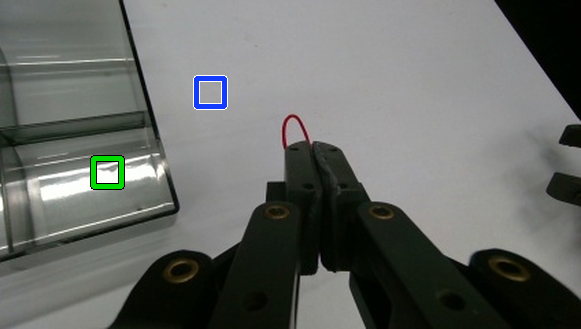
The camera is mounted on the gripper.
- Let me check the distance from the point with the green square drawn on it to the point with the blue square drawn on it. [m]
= 0.083
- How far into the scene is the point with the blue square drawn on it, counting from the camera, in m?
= 0.205
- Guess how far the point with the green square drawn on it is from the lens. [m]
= 0.161
